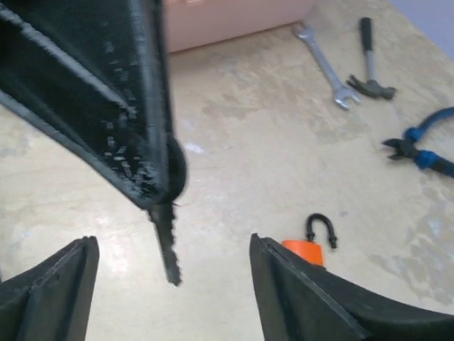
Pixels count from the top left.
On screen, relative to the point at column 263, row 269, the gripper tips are higher.
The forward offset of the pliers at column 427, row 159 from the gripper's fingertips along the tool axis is 24.5 centimetres.
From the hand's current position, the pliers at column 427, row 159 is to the right.
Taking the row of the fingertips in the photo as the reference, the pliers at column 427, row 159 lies above it.
